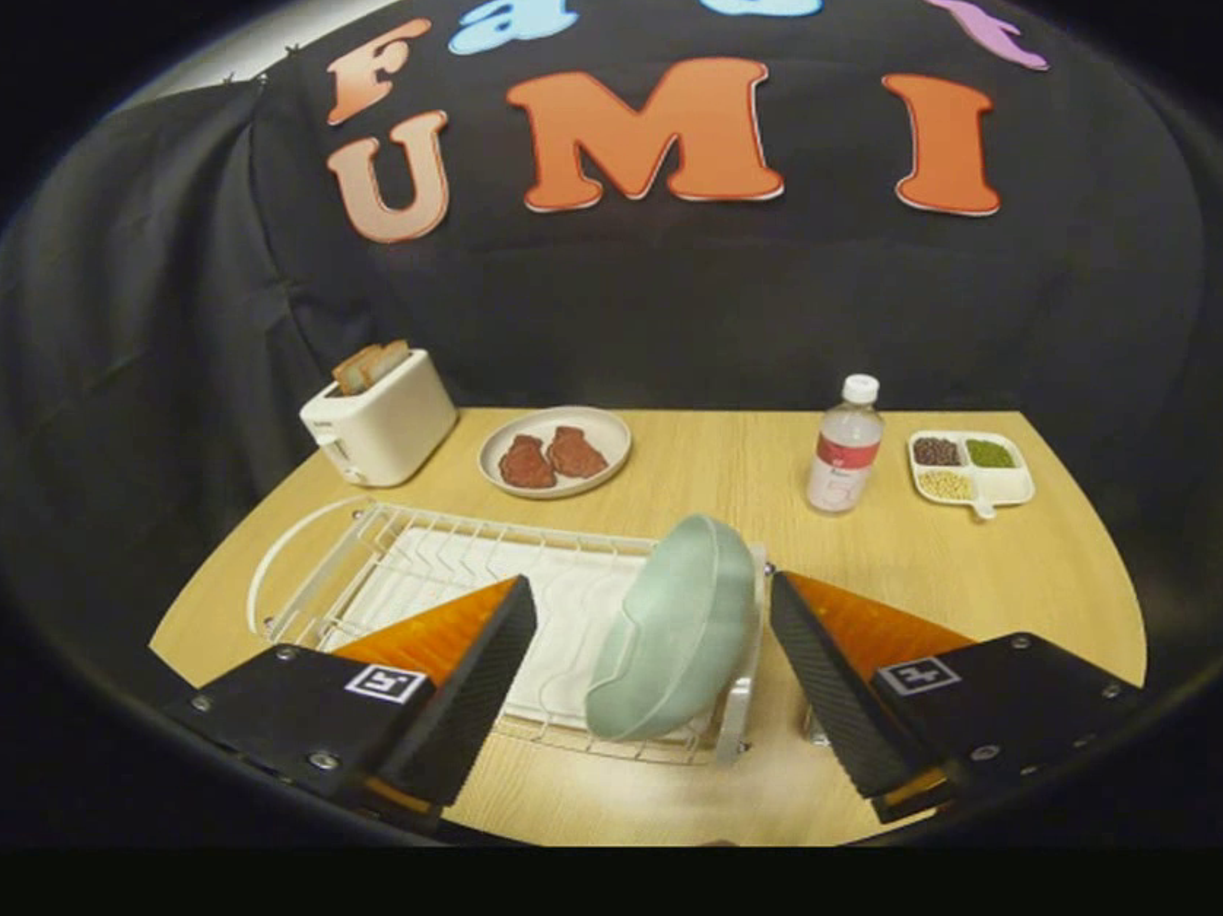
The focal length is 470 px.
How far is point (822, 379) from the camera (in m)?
0.67
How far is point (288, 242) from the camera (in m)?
0.68
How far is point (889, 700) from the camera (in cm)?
6.1
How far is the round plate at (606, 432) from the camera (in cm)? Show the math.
True size: about 21.8 cm
Edges: (481, 467), (631, 437)
Size in the image = sqrt((631 - 481)^2 + (467 - 437)^2) = 153 px
Distance from the camera = focal length * true size / size in the image = 470 * 21.8 / 153 = 67.0 cm
